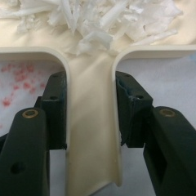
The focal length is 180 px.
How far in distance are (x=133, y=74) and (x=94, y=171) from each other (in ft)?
0.21

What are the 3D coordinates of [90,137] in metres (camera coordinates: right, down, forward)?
(-0.004, 0.021, 0.095)

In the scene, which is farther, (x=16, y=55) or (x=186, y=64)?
(x=186, y=64)

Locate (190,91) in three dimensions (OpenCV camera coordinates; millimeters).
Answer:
(59, -4, 120)

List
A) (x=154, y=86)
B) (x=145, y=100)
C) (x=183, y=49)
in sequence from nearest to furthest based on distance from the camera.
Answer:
1. (x=145, y=100)
2. (x=183, y=49)
3. (x=154, y=86)

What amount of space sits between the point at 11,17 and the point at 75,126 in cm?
7.8

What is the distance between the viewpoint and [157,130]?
0.07 m

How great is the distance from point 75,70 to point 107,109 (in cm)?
2.8

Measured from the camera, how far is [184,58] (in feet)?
0.40

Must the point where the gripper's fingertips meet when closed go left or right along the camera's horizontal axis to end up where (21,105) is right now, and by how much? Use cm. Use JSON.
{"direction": "left", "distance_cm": 4.2}

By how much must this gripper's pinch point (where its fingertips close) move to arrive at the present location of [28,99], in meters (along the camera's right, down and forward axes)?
(-0.038, 0.006, 0.001)

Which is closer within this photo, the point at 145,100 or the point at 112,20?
the point at 145,100

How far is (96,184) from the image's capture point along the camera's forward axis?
0.09 m

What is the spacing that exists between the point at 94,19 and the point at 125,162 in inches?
3.41

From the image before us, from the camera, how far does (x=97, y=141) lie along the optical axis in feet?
0.31

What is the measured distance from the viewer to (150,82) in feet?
0.39

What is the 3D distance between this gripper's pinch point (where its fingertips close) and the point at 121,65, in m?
0.03

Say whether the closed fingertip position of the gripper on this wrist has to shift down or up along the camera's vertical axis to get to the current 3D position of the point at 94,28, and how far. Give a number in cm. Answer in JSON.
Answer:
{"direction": "up", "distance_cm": 3.5}

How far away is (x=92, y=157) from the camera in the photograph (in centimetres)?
9.3

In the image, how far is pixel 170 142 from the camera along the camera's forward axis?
57 mm

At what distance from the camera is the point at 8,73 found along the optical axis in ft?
0.36

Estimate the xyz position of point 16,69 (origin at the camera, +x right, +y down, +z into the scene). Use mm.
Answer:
(-53, -19, 110)

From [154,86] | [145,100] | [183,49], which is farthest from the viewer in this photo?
[154,86]

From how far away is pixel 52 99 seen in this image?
69 millimetres

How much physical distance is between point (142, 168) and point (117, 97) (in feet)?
0.17

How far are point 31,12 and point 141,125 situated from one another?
3.52 inches

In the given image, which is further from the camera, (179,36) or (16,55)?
(179,36)
